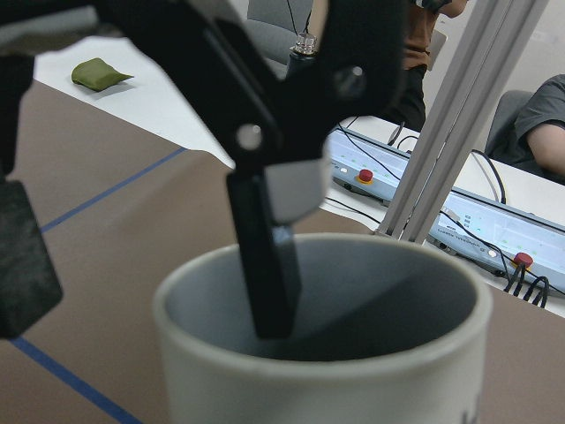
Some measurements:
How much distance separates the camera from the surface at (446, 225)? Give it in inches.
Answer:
31.7
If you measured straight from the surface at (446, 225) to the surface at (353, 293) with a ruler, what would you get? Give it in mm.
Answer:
714
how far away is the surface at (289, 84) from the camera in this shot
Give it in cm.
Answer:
10.9
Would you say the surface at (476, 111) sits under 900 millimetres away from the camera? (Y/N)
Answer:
Y.
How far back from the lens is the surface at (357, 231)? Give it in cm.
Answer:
61.4
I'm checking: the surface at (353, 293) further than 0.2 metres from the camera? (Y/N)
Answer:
N.
